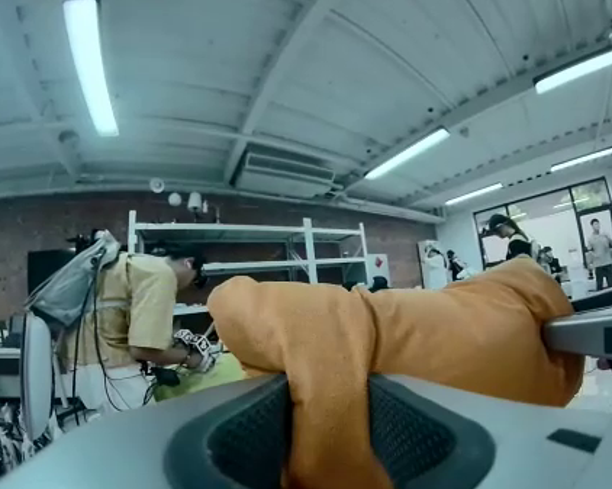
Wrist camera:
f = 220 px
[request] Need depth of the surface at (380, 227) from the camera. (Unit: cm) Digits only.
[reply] 429.0
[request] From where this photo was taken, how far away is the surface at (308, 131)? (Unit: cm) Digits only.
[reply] 237.5
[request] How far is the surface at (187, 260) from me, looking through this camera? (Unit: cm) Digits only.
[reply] 99.3
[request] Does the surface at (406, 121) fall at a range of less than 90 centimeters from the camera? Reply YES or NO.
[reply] NO
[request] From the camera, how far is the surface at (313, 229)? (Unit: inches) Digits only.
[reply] 108.2
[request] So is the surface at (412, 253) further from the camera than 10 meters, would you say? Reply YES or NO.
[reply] NO
